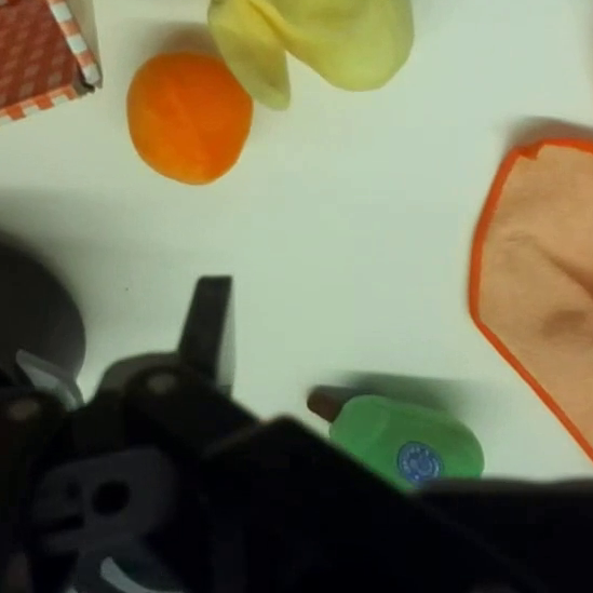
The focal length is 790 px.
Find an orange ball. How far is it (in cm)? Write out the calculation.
Position in the image: (186, 97)
Endpoints: (167, 176), (207, 55)
Size in pixels = √((207 − 167)² + (176 − 55)²) = 127 px
True size ≈ 5.3 cm
Distance = focal length × true size / size in pixels = 790 × 5.3 / 127 = 33.0 cm
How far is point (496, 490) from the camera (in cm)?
9.7
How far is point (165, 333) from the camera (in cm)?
43.0
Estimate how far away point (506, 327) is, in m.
0.41
